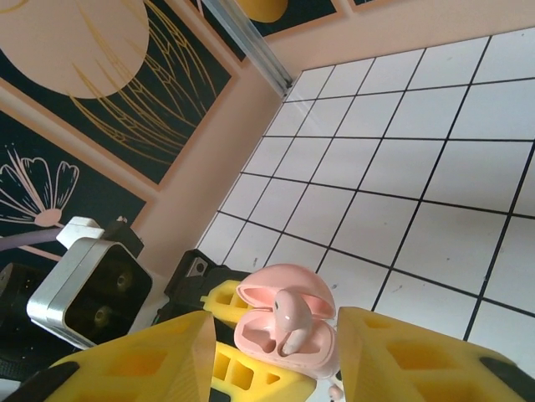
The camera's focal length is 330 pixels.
Sliding the earbud at column 292, row 313 straight sideways in the image until it meets the white floor tile at column 445, row 250, which direction would it travel: right or left? -> right
If the photo is rotated 180 degrees, on which side of the white floor tile at column 445, row 250 does the earbud at column 292, row 313 appear, left or right? -> right
Does the white floor tile at column 445, row 250 miss out on being the less distant of it and the earbud at column 292, row 313 from the lens? -> yes
If the robot must push one through a tight opening, which is the safer choice, the white floor tile at column 445, row 250 or the earbud at column 292, row 313? -> the earbud
To photograph it on a seamless paper sweep, which of the white floor tile at column 445, row 250 or the earbud at column 292, row 313 would need the shorter sheet? -> the earbud
